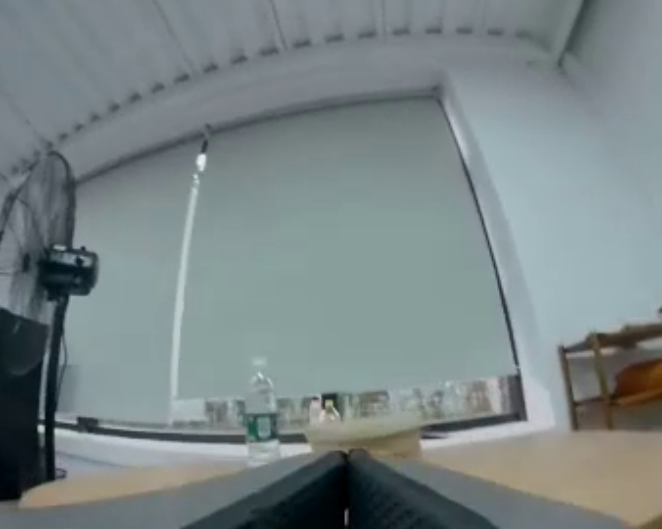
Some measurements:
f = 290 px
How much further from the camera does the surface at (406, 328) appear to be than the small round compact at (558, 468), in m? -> This image doesn't seem to have a small round compact in it.
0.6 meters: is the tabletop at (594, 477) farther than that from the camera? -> no
